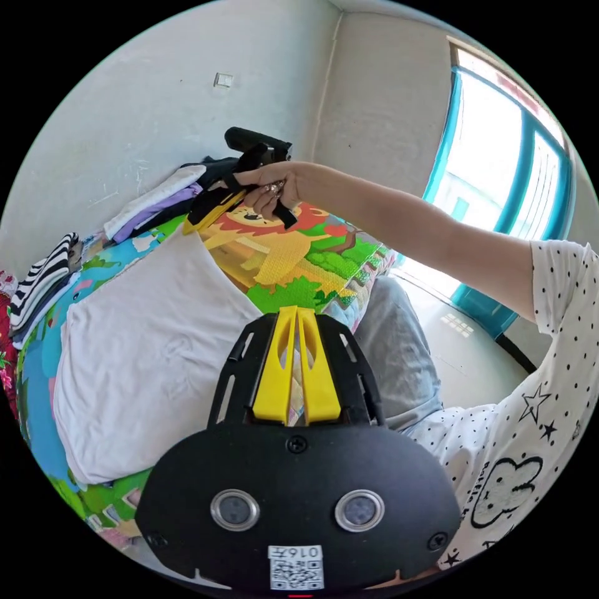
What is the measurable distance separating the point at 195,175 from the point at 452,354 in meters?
2.17

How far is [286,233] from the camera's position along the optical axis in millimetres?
471

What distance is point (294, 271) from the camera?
35.4 cm

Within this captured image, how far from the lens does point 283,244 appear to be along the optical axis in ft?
1.39

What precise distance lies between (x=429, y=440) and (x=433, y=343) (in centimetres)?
138.2

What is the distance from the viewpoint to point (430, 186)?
40.36 inches

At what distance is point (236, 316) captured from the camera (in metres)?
0.25

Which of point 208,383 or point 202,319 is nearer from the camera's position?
point 208,383

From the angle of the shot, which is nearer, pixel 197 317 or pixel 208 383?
pixel 208 383

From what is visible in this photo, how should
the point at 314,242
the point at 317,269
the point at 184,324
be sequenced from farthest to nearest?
the point at 314,242
the point at 317,269
the point at 184,324

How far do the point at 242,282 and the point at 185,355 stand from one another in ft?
0.55

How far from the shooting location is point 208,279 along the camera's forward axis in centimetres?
29.0

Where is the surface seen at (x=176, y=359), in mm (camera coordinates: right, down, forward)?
(-170, 72, 194)

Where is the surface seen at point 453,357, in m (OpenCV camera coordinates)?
(1.351, 0.457, 1.176)

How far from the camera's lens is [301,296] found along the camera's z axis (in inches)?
12.08

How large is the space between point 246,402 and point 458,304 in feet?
8.04

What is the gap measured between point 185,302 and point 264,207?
203mm

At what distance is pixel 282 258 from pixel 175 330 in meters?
0.26

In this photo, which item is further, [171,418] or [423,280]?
[423,280]

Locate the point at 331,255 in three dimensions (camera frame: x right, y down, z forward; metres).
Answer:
(0.069, -0.123, 0.411)

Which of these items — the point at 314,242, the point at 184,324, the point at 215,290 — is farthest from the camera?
the point at 314,242

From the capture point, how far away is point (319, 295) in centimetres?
31.5

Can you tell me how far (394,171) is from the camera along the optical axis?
44.09 inches
